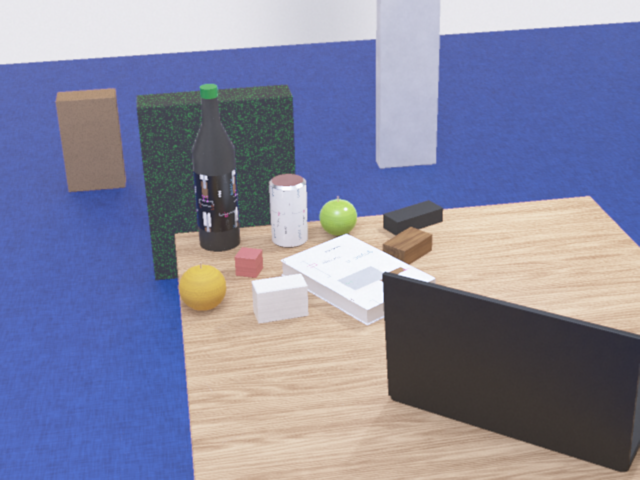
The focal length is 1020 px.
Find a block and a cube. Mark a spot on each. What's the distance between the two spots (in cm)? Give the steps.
Block: pixel (409, 245), depth ≈ 179.5 cm
Cube: pixel (249, 262), depth ≈ 175.9 cm
Difference in the image plane ≈ 28.0 cm
Depth difference = 179.5 − 175.9 = 3.6 cm
Distance = √(difference in the image plane² + depth difference²) = √(28.0² + 3.6²) = 28.2 cm
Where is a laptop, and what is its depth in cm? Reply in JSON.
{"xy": [514, 370], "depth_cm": 129.6}
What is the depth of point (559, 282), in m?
1.733
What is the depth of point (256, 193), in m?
3.543
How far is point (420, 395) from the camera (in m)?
1.405
